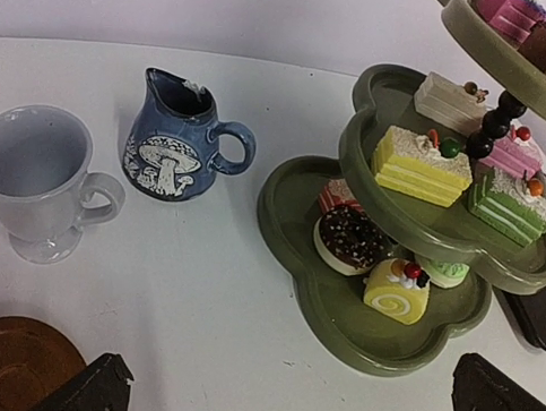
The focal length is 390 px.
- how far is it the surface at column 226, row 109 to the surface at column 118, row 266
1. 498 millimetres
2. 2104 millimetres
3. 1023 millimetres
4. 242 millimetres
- 4
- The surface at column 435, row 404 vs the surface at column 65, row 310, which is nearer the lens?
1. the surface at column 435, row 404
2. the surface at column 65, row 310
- 2
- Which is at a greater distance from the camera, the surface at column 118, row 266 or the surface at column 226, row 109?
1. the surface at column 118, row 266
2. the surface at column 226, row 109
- 2
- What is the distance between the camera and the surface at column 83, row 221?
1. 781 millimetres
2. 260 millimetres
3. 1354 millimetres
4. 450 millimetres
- 2
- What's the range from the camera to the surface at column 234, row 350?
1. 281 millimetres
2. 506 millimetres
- 1
